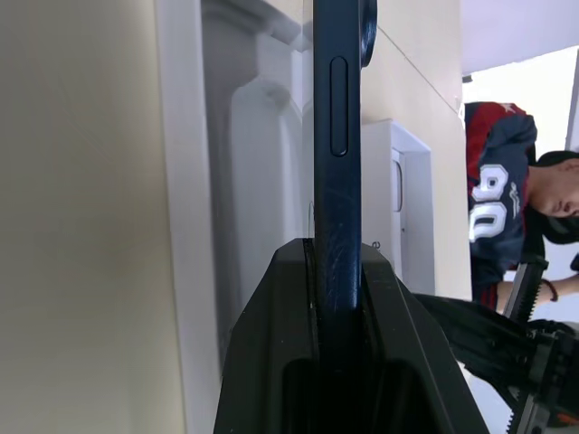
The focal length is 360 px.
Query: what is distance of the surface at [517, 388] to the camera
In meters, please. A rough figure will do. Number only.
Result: 0.17
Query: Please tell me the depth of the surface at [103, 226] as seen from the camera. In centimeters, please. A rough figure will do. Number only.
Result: 11
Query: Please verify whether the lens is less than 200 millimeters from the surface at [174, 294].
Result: Yep.
